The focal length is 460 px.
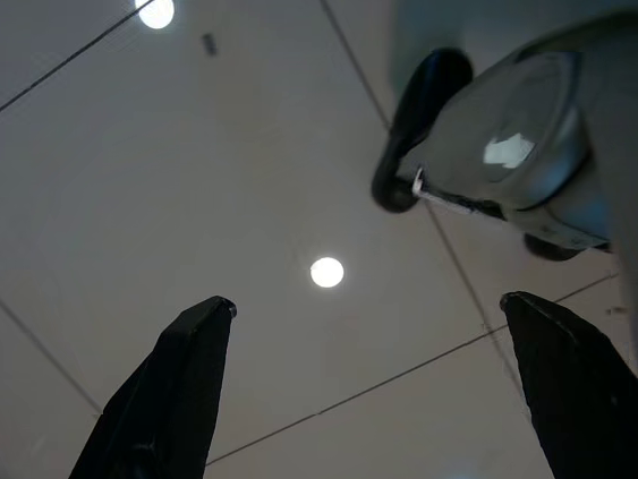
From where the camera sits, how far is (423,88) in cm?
50.0

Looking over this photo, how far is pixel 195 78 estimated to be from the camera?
539 mm

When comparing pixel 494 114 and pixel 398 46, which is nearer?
pixel 494 114

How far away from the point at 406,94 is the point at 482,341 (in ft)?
1.15

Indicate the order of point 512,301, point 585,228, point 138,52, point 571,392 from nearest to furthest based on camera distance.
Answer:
point 571,392, point 512,301, point 585,228, point 138,52

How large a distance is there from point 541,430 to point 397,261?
522 millimetres

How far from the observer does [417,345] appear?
647mm

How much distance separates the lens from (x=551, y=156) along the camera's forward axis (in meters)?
0.20

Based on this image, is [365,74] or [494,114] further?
[365,74]

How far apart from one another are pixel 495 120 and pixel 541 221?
0.184 feet

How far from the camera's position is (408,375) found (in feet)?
2.13

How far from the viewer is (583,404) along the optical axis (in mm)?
76

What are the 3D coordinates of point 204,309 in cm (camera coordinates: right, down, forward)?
(-2.4, 1.5, 9.7)

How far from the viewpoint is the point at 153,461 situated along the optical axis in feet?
0.22

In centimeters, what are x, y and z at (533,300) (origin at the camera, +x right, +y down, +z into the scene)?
(4.6, 1.3, 9.9)

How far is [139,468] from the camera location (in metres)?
0.07

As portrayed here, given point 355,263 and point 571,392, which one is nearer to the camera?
point 571,392

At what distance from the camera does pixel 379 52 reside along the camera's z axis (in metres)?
0.54

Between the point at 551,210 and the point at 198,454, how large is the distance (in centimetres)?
20.0

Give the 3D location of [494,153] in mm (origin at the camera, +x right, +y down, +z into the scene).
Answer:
(89, -43, 232)

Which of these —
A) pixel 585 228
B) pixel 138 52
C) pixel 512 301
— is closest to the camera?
pixel 512 301

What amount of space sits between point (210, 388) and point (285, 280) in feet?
1.70

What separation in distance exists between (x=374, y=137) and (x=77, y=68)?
353 mm
